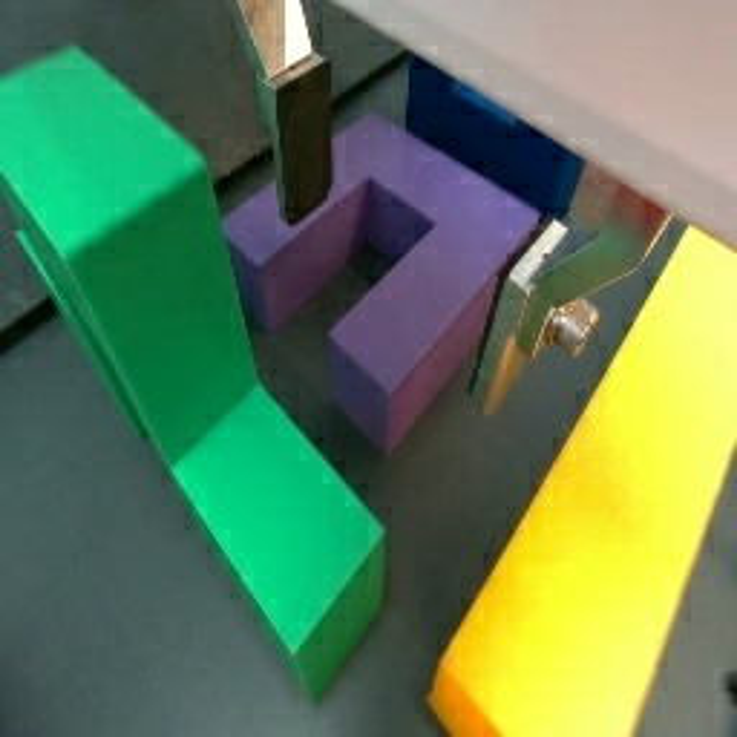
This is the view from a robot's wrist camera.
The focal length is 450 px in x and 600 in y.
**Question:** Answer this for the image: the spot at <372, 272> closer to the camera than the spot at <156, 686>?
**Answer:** no

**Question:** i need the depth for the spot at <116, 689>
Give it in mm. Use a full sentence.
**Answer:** In this image, the depth of the spot at <116, 689> is roughly 135 millimetres.

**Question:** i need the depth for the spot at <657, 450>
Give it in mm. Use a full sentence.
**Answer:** The distance between the camera and the spot at <657, 450> comes out to 129 millimetres.

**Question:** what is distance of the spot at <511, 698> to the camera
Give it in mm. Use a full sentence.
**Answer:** The spot at <511, 698> lies at roughly 100 millimetres from the camera.

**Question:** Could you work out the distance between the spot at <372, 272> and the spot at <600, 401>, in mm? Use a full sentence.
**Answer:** The straight-line distance between the spot at <372, 272> and the spot at <600, 401> is 116 millimetres.

